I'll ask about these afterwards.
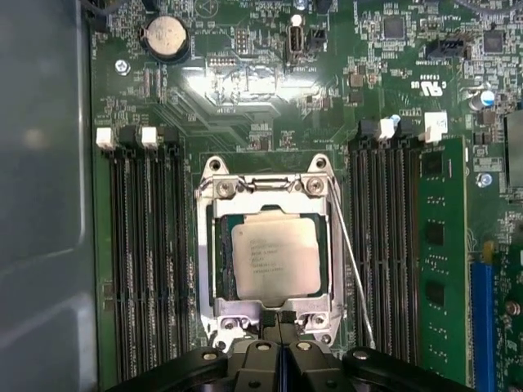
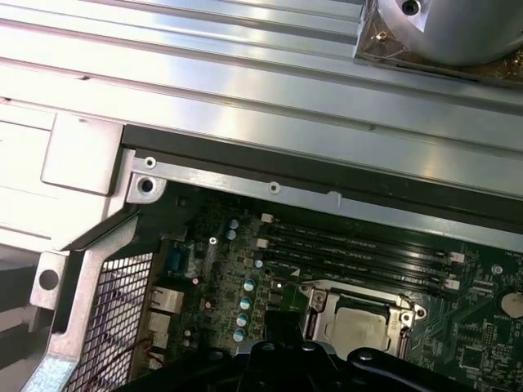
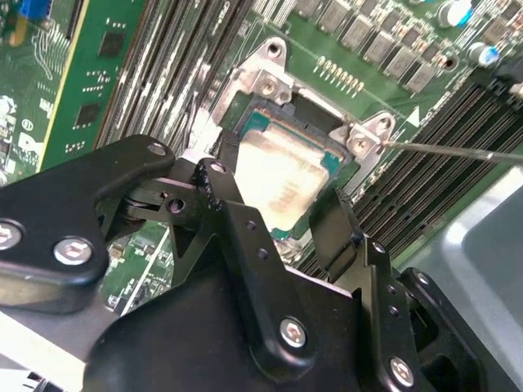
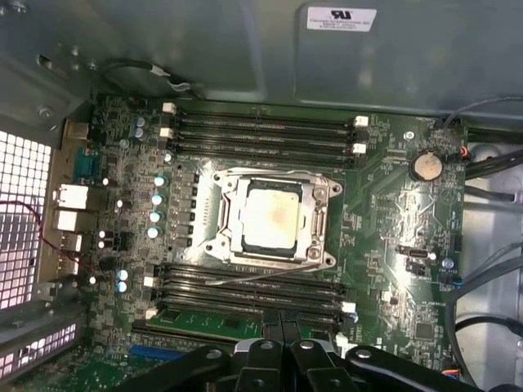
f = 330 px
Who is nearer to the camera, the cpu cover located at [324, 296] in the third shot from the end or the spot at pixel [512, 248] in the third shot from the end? spot at pixel [512, 248] in the third shot from the end
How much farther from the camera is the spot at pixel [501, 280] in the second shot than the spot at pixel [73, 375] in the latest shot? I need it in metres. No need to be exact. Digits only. 0.05
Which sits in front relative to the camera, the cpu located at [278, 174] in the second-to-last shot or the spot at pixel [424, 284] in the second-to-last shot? spot at pixel [424, 284] in the second-to-last shot
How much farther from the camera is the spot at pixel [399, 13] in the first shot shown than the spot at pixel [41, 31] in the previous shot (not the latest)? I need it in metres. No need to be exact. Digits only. 0.05
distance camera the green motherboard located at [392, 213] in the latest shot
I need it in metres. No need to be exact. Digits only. 0.25
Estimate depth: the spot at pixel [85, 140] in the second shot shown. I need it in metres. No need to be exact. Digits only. 0.13
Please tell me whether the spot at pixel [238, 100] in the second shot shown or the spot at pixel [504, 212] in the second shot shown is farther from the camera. spot at pixel [238, 100] in the second shot shown
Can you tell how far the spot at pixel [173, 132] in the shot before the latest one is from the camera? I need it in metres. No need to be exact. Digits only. 0.15
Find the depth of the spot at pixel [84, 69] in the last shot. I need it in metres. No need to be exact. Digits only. 0.22
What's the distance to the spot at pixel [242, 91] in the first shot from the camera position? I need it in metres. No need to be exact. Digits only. 0.17
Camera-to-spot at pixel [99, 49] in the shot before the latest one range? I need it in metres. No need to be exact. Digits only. 0.11
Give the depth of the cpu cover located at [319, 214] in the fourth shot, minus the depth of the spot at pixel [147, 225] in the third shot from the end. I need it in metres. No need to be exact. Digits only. 0.08
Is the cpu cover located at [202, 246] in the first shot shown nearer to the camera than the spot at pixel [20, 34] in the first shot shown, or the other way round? spot at pixel [20, 34] in the first shot shown
